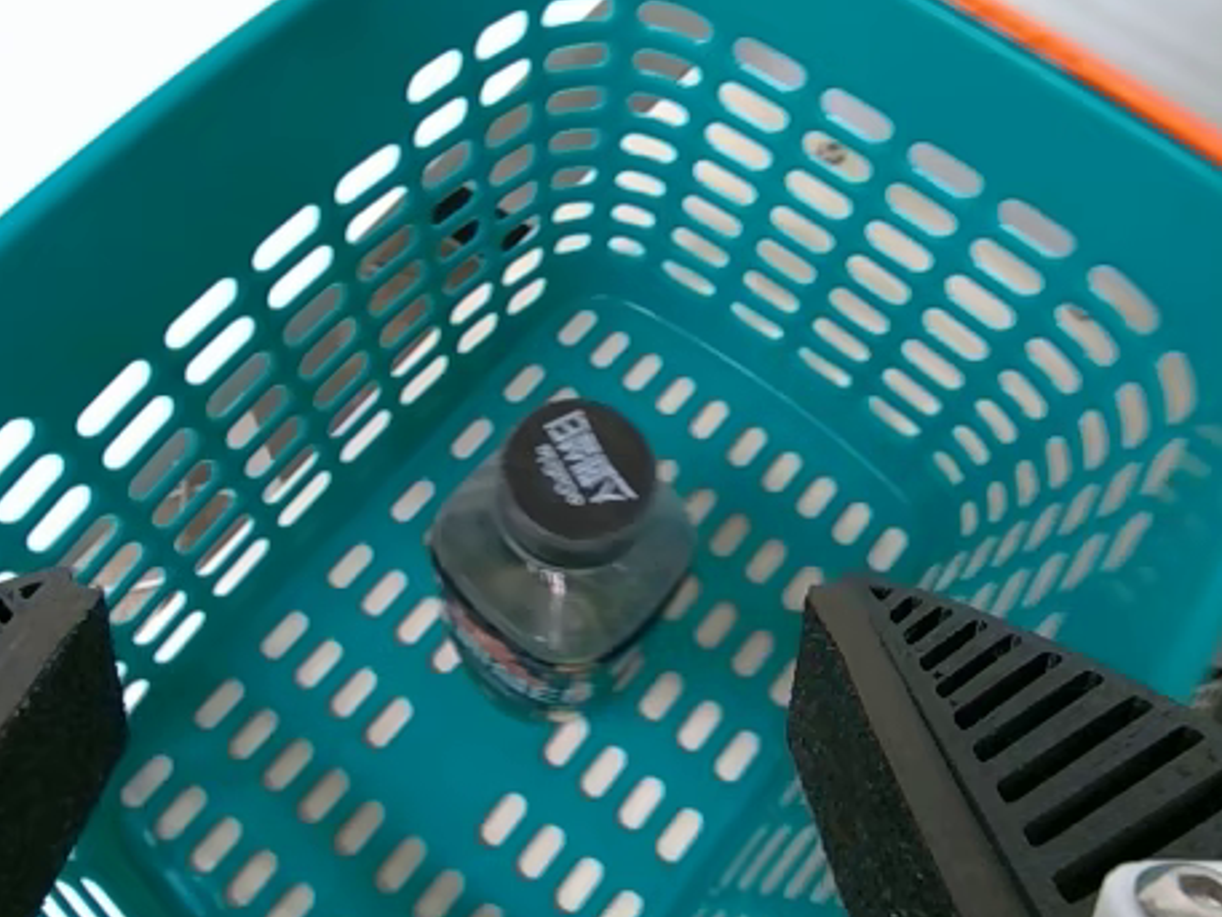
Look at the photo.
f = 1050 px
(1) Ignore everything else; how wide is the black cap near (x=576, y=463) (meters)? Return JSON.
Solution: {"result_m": 0.037}
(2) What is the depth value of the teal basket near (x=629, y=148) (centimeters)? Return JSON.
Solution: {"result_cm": 39.9}
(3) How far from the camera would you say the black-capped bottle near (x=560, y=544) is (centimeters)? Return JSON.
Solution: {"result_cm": 24.7}
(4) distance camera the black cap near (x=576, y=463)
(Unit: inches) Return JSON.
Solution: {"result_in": 10.0}
